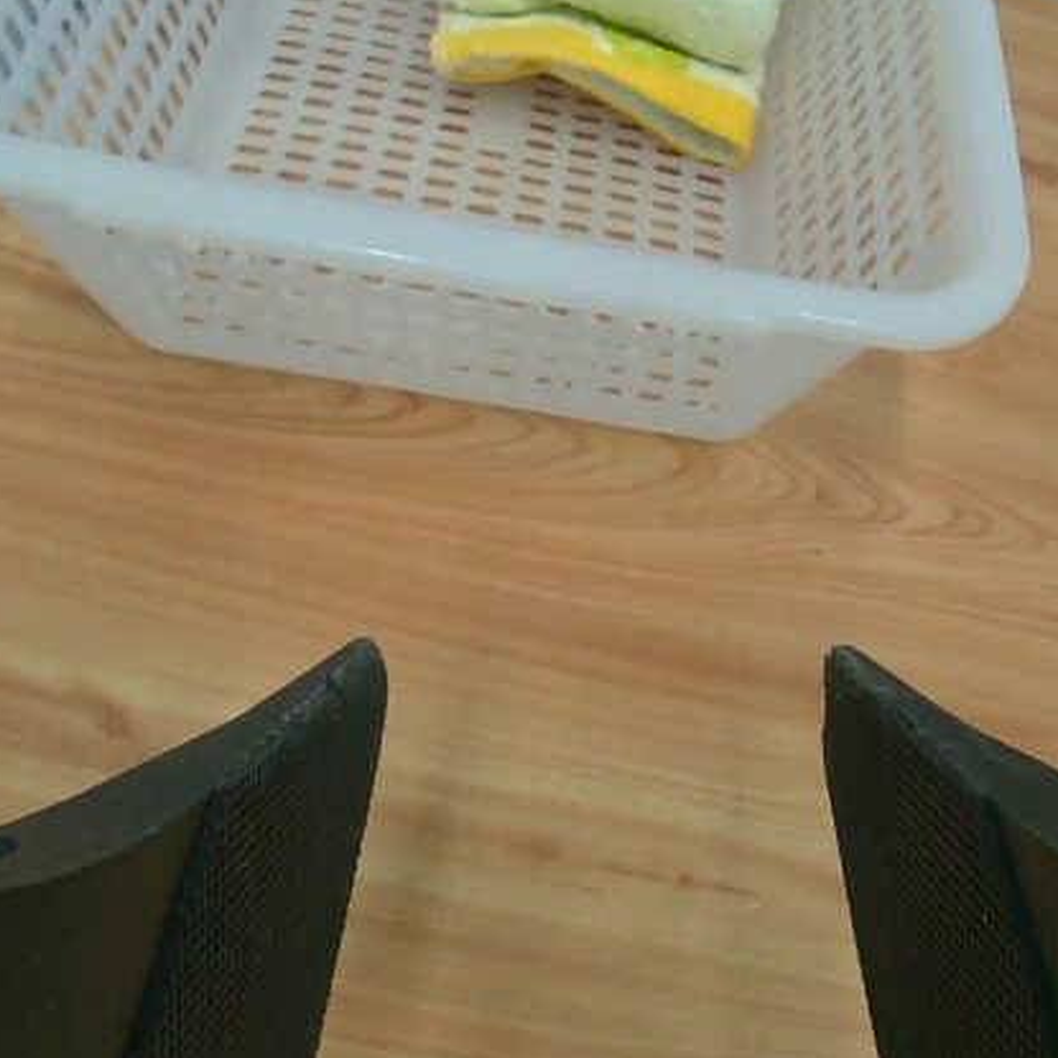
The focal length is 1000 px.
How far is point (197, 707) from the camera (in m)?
0.250
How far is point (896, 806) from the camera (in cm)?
11.6
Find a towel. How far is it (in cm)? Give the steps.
Position in the image: (656, 19)
Opposite edges: (432, 47), (768, 47)
Apparent size = 768 - 432 = 336 px
Actual size ~ 11.6 cm
Distance from the camera = focal length * actual size / apparent size = 1000 * 11.6 / 336 = 34.5 cm
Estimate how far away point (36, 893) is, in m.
0.063
